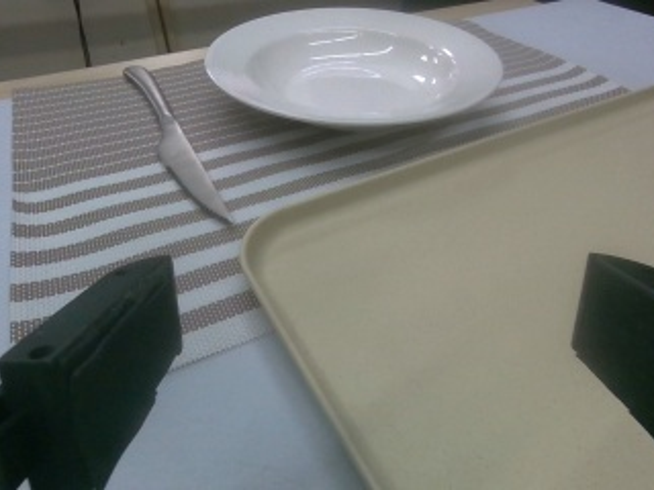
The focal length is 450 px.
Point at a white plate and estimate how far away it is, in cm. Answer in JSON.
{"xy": [332, 66], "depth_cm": 36.9}
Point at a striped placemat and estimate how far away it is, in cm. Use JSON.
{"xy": [105, 213], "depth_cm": 23.6}
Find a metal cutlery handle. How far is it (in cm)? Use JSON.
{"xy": [135, 74], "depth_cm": 35.4}
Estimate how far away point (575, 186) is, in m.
0.26
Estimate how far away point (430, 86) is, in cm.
33.8
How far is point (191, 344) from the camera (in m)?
0.18
